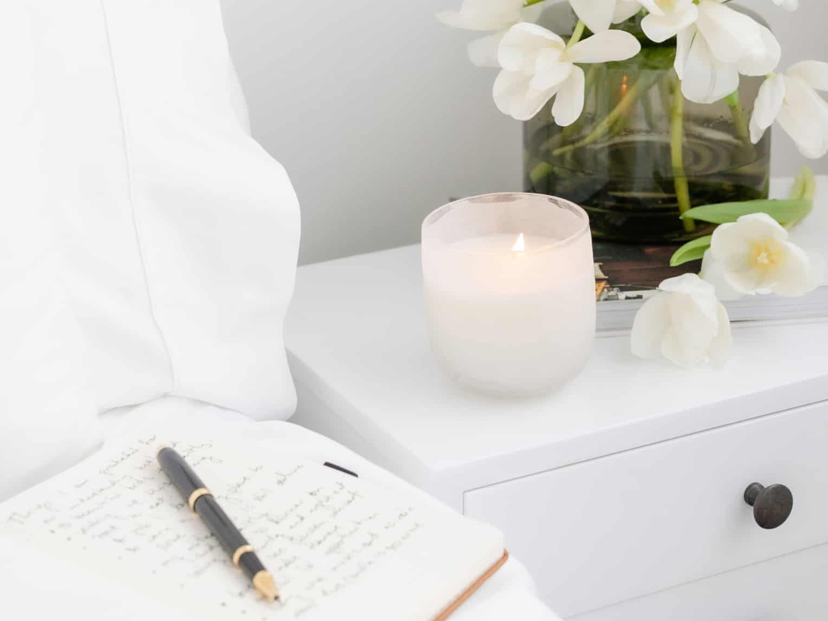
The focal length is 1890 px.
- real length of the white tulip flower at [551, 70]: 3.7 inches.
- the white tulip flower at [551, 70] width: 2.5 inches.
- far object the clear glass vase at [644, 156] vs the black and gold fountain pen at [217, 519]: The clear glass vase.
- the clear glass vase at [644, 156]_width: 5.6 inches.
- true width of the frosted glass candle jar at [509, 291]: 3.8 inches.
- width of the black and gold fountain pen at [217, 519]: 0.4 inches.
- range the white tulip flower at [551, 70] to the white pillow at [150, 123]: 10.0 inches.
